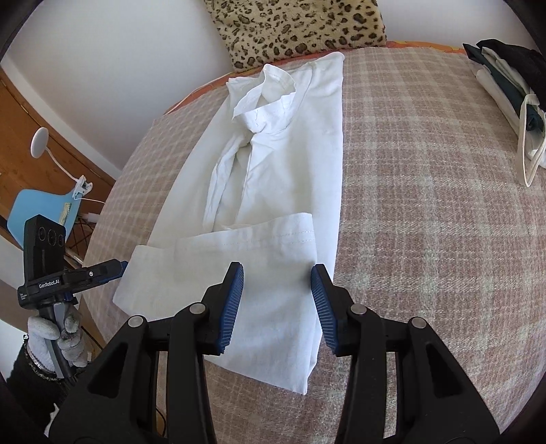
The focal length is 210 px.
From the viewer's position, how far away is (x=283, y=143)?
19.7cm

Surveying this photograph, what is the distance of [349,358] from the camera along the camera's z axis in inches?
3.79

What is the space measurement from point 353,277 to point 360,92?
20.3 centimetres

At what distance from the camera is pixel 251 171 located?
0.19 m

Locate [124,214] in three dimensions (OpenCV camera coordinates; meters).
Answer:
(-0.280, -0.003, 0.322)

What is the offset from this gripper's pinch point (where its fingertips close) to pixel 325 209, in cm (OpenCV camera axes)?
(3.4, -4.1, 1.5)

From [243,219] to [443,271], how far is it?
0.15m

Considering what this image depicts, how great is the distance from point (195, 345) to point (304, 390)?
83 millimetres

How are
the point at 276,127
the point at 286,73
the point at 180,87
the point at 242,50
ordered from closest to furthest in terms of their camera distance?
the point at 276,127, the point at 286,73, the point at 242,50, the point at 180,87

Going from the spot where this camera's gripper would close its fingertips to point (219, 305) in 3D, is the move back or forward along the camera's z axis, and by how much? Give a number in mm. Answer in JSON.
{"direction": "back", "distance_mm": 48}

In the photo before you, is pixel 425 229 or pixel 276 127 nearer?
pixel 425 229

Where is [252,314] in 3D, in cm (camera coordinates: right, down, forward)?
(-1.4, 6.2, 12.3)

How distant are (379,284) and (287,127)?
16.9cm

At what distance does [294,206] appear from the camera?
0.16 meters

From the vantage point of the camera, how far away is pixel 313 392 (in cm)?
9.4

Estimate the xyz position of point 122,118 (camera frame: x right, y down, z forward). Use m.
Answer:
(-0.804, -0.513, 0.812)

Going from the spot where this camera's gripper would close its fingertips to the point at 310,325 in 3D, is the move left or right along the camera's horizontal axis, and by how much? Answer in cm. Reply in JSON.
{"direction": "right", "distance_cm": 2.0}

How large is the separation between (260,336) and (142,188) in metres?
0.34

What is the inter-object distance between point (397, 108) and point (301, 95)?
4.24 inches

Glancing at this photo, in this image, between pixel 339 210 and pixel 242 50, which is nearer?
pixel 339 210

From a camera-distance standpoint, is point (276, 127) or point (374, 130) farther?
point (276, 127)

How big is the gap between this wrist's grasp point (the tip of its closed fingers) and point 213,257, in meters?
0.05

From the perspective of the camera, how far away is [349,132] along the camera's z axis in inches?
6.95

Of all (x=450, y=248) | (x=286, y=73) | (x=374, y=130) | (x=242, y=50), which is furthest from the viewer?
(x=242, y=50)

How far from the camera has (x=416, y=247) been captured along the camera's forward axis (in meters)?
0.11

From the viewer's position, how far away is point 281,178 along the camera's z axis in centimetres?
17.6

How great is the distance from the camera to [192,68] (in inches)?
20.24
